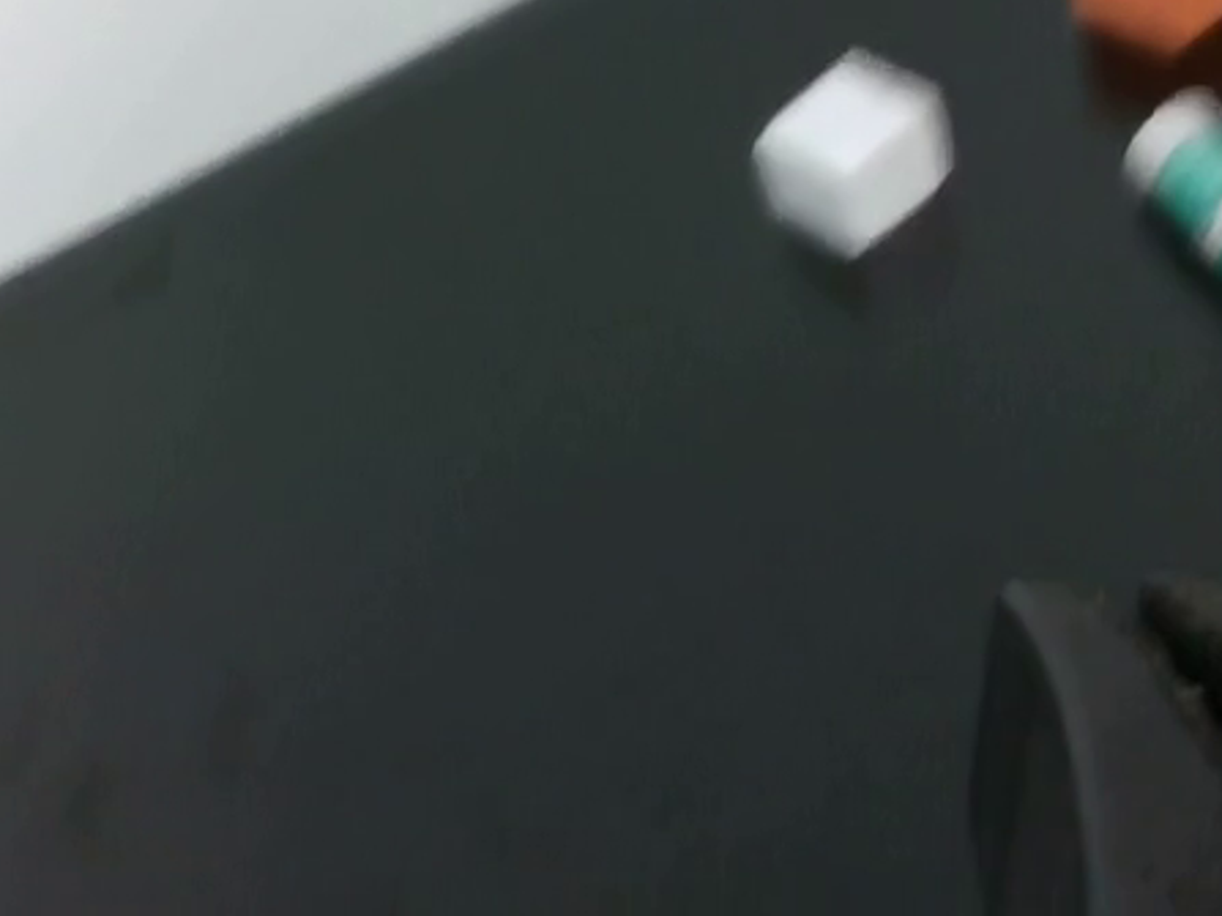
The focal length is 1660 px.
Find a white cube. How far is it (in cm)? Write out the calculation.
Pixel: (854, 151)
Edge pixels: (801, 96), (915, 210)
Span in pixels = sqrt((915 - 801)^2 + (210 - 96)^2) = 161 px
Real span ≈ 4.5 cm
Depth = focal length * real span / span in pixels = 1660 * 4.5 / 161 = 46.4 cm
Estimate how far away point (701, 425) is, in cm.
42.9
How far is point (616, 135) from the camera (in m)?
0.537
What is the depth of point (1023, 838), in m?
0.104
